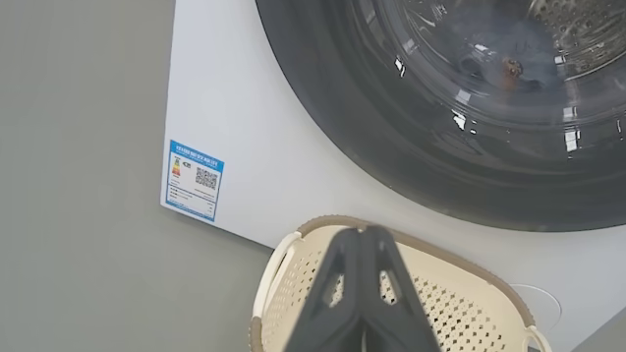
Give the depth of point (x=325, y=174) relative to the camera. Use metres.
Around 0.523 m.
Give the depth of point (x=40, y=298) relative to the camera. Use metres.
Around 0.530 m.
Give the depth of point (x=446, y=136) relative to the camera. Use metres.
Around 0.420 m.
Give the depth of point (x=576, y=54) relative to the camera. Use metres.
Around 0.399 m.
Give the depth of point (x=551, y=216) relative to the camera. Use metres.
Around 0.410 m.
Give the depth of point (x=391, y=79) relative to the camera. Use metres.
Around 0.417 m.
